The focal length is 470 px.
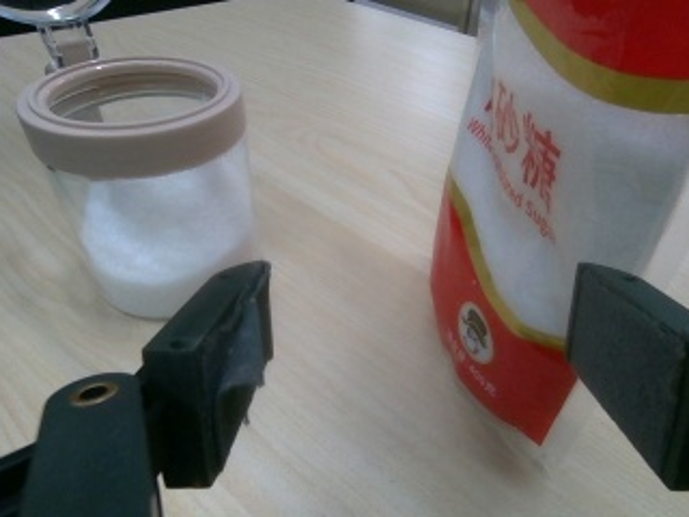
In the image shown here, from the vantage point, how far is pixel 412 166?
32.8 centimetres

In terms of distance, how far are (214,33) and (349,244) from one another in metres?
0.40

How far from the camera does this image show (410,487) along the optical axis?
16.3 centimetres

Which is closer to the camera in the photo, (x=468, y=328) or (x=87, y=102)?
(x=468, y=328)

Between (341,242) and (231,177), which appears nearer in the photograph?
(231,177)

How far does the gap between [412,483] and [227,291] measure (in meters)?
0.12

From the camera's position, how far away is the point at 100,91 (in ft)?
0.66

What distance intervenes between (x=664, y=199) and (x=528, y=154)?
0.04m

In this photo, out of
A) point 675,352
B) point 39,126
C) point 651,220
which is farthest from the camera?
point 39,126

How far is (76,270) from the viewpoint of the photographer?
24.7 centimetres

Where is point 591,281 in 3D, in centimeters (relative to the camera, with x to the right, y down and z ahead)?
(4.7, 0.4, 8.6)

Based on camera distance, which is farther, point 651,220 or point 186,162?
point 186,162

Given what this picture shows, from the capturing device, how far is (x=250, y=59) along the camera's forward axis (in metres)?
0.48

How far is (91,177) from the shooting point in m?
0.17

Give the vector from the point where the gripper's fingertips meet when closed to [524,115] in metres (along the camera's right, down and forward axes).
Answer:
(0.032, -0.045, 0.011)

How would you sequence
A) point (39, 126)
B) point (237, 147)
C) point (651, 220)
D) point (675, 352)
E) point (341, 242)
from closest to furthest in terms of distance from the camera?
1. point (675, 352)
2. point (651, 220)
3. point (39, 126)
4. point (237, 147)
5. point (341, 242)

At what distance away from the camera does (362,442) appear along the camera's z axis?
0.18m

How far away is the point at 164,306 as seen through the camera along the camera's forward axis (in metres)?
0.21

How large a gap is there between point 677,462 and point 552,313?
0.05 meters

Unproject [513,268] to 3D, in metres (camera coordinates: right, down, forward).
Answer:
(0.052, 0.003, 0.139)

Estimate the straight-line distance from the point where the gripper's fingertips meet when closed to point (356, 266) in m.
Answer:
0.14

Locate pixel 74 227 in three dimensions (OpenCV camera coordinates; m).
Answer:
(-0.109, -0.013, 0.196)

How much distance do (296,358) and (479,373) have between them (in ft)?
0.26

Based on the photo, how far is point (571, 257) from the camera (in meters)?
0.10

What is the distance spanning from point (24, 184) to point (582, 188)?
1.069 ft

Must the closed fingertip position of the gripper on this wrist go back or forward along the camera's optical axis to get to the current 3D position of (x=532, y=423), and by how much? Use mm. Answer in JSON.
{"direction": "forward", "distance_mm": 41}

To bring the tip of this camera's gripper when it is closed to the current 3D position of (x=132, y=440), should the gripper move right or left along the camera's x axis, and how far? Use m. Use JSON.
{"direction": "left", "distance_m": 0.041}
